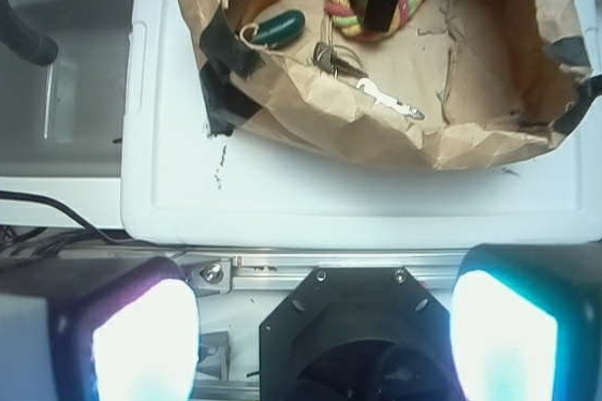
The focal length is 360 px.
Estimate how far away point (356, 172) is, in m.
0.292
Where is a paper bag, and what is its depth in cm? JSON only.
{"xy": [488, 59], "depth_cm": 29.4}
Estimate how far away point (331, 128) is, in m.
0.202
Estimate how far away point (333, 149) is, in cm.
21.8
